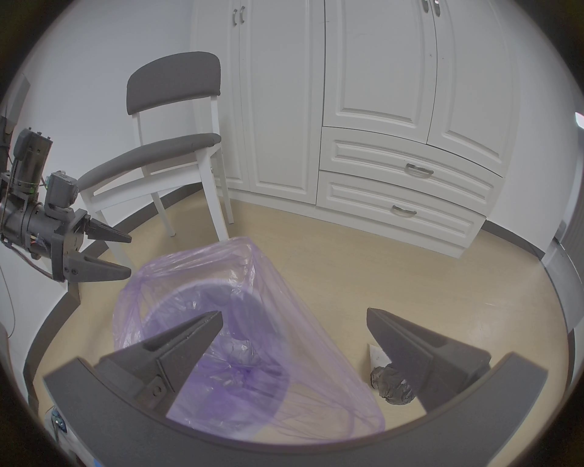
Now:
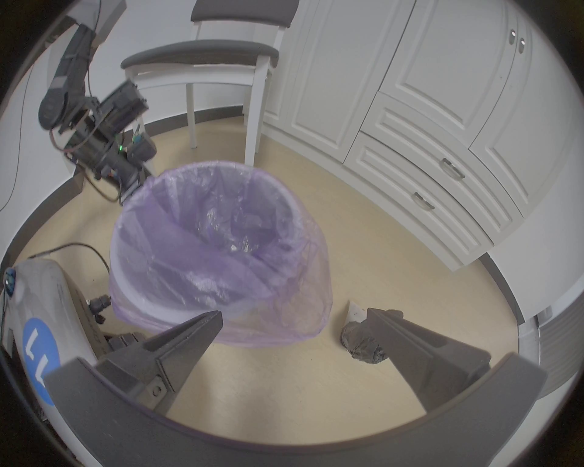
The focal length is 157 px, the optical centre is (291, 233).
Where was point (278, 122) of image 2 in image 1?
[242, 185]
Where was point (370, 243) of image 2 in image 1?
[369, 274]
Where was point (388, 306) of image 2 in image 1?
hidden
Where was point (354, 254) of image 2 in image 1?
[357, 294]
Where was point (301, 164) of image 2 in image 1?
[277, 219]
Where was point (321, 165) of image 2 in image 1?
[296, 212]
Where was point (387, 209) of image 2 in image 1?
[373, 230]
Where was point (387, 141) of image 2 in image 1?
[348, 170]
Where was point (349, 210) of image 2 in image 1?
[338, 249]
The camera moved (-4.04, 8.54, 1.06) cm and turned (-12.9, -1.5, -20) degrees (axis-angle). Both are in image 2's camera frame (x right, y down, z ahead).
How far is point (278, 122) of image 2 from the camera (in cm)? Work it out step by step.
Match in image 1: (242, 185)
Lens distortion: too large to triangulate
Depth ≈ 79.0 cm
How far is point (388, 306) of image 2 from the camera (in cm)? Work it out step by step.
Match in image 1: hidden, so can't triangulate
Depth ≈ 40.4 cm
